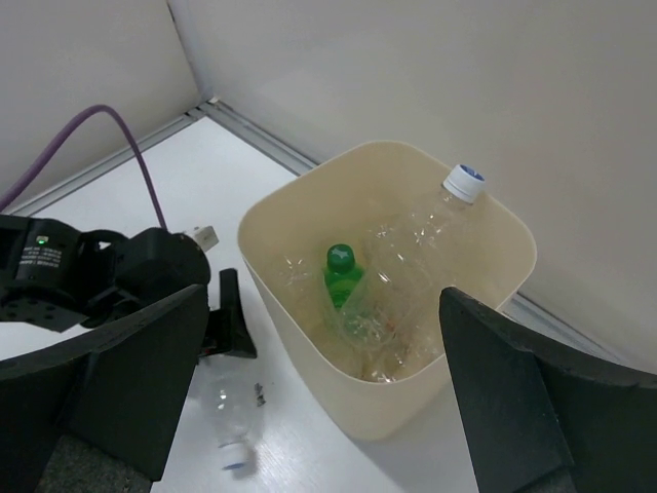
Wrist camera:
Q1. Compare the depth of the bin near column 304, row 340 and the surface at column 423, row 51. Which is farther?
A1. the surface at column 423, row 51

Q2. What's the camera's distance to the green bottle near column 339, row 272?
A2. approximately 0.448 m

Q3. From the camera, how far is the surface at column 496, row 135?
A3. approximately 0.465 m

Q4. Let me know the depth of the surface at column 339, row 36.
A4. approximately 0.545 m

